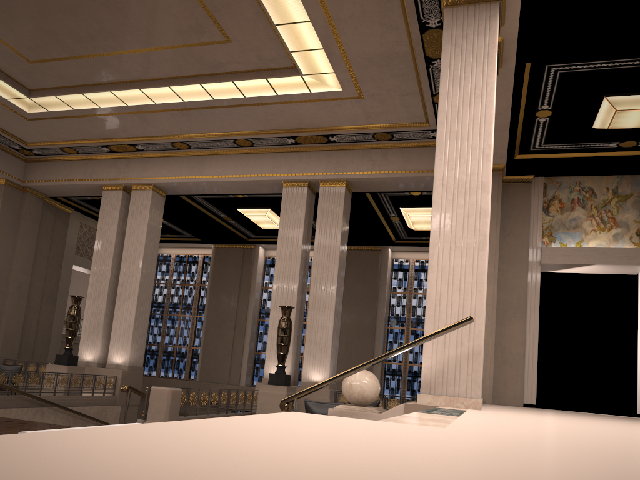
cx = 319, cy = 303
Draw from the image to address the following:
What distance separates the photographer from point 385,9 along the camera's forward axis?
29.9 ft

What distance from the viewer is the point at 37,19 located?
34.3 feet

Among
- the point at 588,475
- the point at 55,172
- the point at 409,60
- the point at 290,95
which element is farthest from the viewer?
the point at 55,172

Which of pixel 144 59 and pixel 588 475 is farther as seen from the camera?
pixel 144 59

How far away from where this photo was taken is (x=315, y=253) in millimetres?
14231

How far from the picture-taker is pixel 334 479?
0.96 m

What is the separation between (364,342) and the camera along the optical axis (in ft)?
66.7

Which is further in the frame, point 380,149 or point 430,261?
point 380,149

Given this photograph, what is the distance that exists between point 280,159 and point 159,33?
4.86 meters

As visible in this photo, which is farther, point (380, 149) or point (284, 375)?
point (380, 149)

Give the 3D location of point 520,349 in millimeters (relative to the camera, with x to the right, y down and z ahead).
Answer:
(4529, 1051, 12449)

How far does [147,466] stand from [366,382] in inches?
244

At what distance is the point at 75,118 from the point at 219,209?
17.5 feet

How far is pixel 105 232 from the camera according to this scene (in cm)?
1623

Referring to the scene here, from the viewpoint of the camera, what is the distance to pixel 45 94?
13205 millimetres

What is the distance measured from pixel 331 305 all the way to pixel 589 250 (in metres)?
6.06

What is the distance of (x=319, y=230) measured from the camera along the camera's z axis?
14.3 meters

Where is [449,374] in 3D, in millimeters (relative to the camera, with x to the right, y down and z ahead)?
(1537, 851, 6558)

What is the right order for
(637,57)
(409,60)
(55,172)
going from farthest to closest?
(55,172)
(409,60)
(637,57)

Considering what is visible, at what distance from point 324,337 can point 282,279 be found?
6.33 feet

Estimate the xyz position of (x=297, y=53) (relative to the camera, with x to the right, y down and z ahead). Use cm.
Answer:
(-44, -480, 1058)

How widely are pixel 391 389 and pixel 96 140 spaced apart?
1285 centimetres

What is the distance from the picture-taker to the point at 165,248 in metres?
24.2
